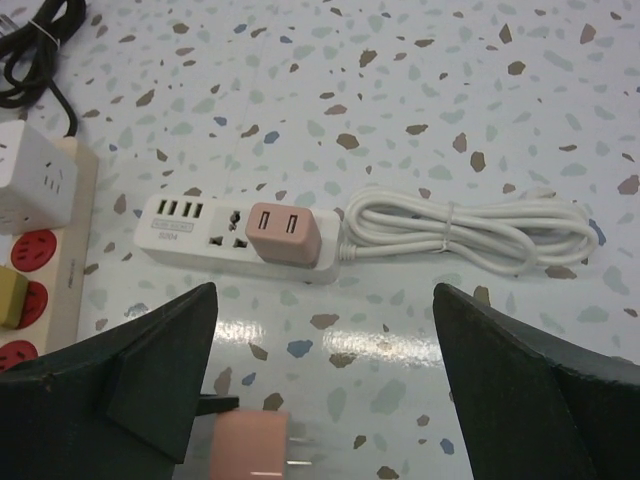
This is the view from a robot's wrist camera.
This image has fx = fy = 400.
(1) The gripper must shift which way to line up with the plug at x=283, y=232, left or right?
Solution: left
(2) Would the gripper still be short of the white cube socket at x=38, y=174 after advancing 200 millimetres in the direction it points?
Solution: no
(3) Estimate the camera's range to the plug at x=283, y=232. Report lengths in mm. Roughly is fine. Just the number.
Solution: 238
(4) Left or right of the claw is the white cube socket at x=38, y=174?
Solution: left
